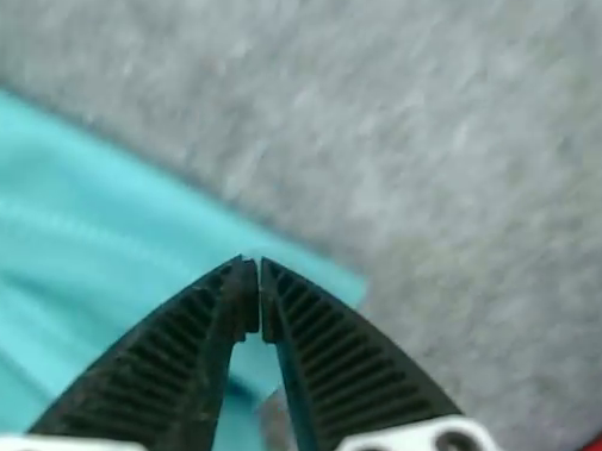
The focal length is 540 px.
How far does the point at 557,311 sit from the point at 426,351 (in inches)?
1.45

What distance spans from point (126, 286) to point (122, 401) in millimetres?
48

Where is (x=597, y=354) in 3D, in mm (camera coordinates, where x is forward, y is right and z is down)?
(157, 84, 36)

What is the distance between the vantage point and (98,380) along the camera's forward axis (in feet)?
0.295

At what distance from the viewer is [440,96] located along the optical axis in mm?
124

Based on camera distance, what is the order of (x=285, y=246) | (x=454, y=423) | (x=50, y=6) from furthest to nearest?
(x=285, y=246), (x=50, y=6), (x=454, y=423)

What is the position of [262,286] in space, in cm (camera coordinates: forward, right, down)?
(12.3, -0.9, 1.4)

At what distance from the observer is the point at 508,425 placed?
165mm

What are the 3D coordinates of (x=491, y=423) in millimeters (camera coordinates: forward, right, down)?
(164, 56, 58)

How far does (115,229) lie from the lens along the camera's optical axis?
12.7cm

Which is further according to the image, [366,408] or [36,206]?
[36,206]

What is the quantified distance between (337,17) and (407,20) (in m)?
0.015

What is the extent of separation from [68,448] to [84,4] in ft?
0.286

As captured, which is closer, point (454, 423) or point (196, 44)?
point (454, 423)

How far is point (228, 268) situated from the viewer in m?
0.123

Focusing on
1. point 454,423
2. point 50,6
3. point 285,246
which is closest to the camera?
point 454,423

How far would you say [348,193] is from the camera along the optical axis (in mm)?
133

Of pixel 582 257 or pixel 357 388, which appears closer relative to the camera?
pixel 357 388

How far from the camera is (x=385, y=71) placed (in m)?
0.121

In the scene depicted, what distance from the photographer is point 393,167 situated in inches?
5.14

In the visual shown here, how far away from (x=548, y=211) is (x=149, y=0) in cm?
10.7

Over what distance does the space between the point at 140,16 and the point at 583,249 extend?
4.82 inches

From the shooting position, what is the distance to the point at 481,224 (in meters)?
0.138
